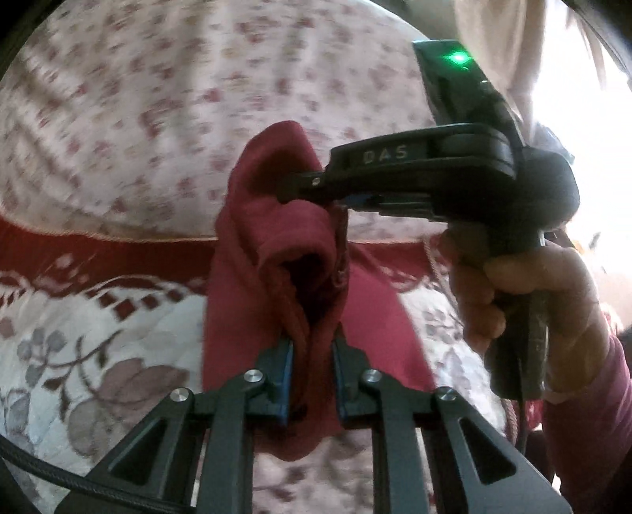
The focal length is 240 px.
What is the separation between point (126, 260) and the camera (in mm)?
261

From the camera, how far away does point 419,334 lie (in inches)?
12.77

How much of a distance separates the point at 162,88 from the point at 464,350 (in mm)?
628

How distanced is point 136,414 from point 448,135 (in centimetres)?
27.1

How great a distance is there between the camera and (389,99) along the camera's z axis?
0.397 metres

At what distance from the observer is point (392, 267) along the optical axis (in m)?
0.451

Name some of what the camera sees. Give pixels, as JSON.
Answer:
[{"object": "patterned blanket", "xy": [99, 356]}, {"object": "red garment", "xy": [252, 300]}]

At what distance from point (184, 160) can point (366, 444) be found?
1.352ft

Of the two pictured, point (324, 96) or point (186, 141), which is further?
point (324, 96)

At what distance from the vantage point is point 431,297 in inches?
16.14

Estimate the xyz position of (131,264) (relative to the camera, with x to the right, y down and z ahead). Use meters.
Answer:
(-0.243, -0.001, 0.259)

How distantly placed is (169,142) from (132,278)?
196 millimetres

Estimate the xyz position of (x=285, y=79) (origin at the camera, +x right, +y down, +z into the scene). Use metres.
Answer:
(-0.045, -0.304, 0.310)

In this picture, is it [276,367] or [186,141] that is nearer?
[276,367]

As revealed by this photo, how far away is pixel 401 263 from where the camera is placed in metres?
0.472

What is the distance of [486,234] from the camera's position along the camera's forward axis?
92mm

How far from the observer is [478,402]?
25.2 cm

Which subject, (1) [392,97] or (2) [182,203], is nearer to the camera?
(2) [182,203]
